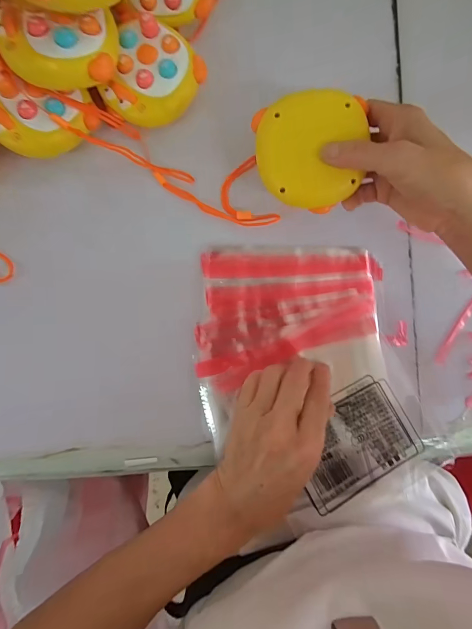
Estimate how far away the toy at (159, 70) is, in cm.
27.5
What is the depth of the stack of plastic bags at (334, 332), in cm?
28.3
